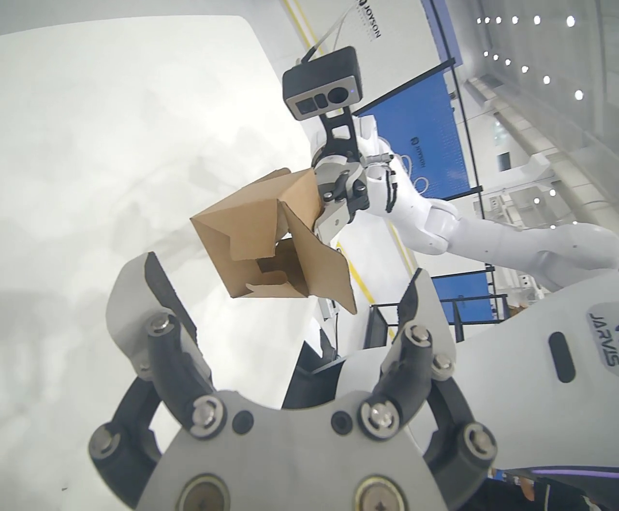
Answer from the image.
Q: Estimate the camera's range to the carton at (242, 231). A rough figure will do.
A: Approximately 6 in.
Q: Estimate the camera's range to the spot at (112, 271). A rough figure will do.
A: Approximately 9 in.
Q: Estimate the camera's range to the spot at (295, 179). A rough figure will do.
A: Approximately 7 in.
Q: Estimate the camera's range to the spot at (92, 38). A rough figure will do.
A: Approximately 10 in.
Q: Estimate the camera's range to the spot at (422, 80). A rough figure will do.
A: Approximately 86 in.
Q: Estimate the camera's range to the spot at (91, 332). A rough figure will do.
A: Approximately 8 in.
